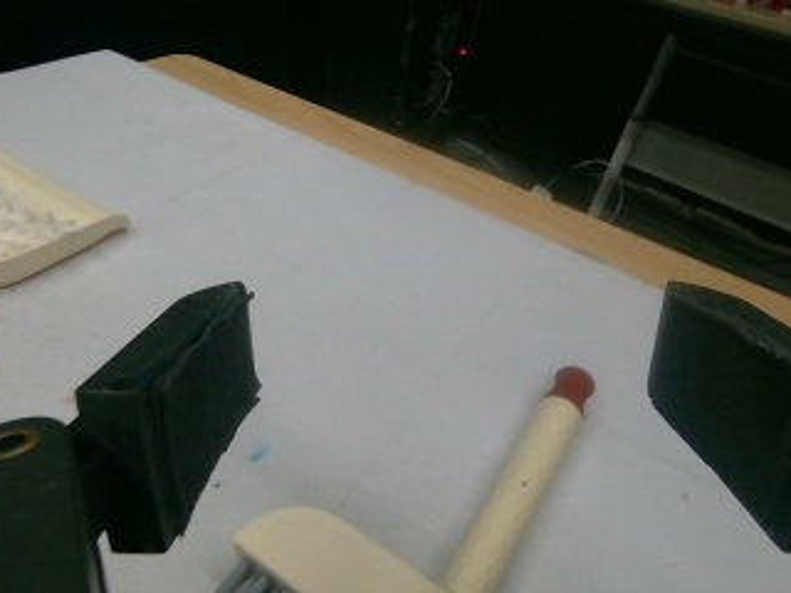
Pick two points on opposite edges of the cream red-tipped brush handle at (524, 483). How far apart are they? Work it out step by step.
Actual span ≈ 1.8 cm
Endpoints: (502, 472), (542, 493)
Span in the image = √((542 − 502)² + (493 − 472)²) = 45 px
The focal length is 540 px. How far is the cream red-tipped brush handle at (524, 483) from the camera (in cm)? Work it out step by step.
Depth = focal length × actual span / span in the image = 540 × 1.8 / 45 = 21.6 cm
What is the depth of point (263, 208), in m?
0.398
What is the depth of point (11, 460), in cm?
5.7
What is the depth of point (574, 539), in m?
0.239
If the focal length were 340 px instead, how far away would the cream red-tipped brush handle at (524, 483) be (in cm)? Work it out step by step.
Depth = focal length × actual span / span in the image = 340 × 1.8 / 45 = 13.6 cm
